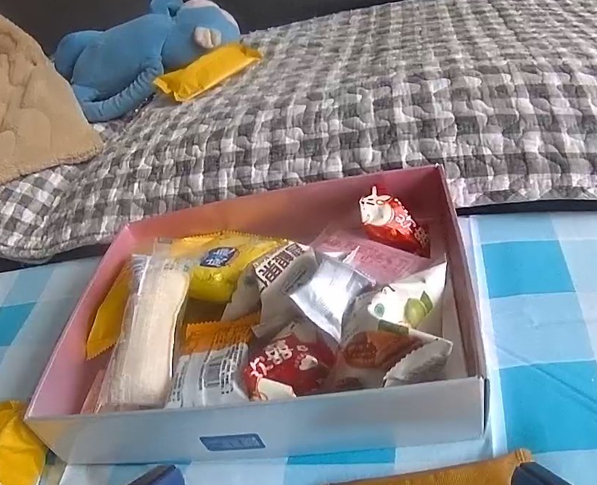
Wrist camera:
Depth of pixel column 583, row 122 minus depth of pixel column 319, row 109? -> -0.095 metres.
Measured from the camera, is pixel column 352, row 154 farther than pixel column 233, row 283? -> Yes.
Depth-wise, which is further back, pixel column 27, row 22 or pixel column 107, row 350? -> Pixel column 27, row 22.
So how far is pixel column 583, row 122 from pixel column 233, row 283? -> 0.282 metres.
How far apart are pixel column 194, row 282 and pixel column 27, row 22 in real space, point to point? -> 0.938 metres.
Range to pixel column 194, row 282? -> 0.336 metres.
